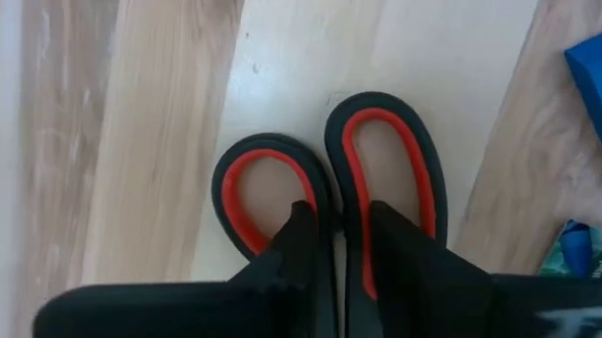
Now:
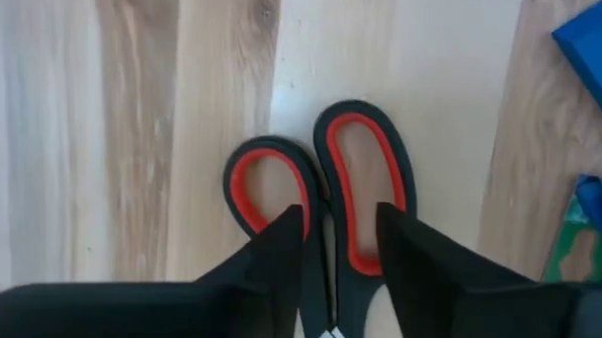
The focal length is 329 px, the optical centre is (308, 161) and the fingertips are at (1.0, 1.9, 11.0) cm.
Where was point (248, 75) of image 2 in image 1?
[203, 50]
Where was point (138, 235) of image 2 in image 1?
[52, 222]
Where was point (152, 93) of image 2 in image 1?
[82, 52]
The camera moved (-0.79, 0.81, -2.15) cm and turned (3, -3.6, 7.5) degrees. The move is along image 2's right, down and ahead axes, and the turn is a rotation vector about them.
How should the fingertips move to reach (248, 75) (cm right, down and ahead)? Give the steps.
Match in image 1: (203, 50)
Lens distortion: small
With the camera's turn undone = (203, 50) rotated by (-3, 3.6, -7.5) degrees = (215, 83)
Parallax in x = 215 - 248 = -33 px
Pixels from centre = 215 - 308 = -93 px
Depth = (focal length × move right - pixels from centre × move ahead) / parallax = (329 × (-0.79) - (-93) × (-2.15)) / (-33) = (-259.91 - 199.95) / (-33) = -459.86 / (-33) = 13.9 cm
Right of the camera = (x - centre x) × depth / focal length = (248 - 308) × 13.9 / 329 = -2.5 cm
Down from the camera = (y - centre y) × depth / focal length = (75 - 161) × 13.9 / 329 = -3.6 cm
Offset = (right, down, depth) - fingertips = (-2.5, -3.6, 13.9) - (1.0, 1.9, 11.0) = (-3.5, -5.5, 2.9) cm
Between the fingers? no
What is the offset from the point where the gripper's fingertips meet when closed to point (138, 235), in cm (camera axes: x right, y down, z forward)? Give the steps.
Match in image 1: (52, 222)
Lens distortion: small
With the camera's turn undone = (52, 222) rotated by (-3, 3.6, -7.5) degrees = (91, 268)
Parallax in x = 91 - 138 = -47 px
Pixels from centre = 91 - 308 = -217 px
Depth = (focal length × move right - pixels from centre × move ahead) / parallax = (329 × (-0.79) - (-217) × (-2.15)) / (-47) = (-259.91 - 466.55) / (-47) = -726.46 / (-47) = 15.5 cm
Right of the camera = (x - centre x) × depth / focal length = (138 - 308) × 15.5 / 329 = -8.0 cm
Down from the camera = (y - centre y) × depth / focal length = (235 - 161) × 15.5 / 329 = 3.5 cm
Offset = (right, down, depth) - fingertips = (-8.0, 3.5, 15.5) - (1.0, 1.9, 11.0) = (-9.0, 1.6, 4.5) cm
Between the fingers? no
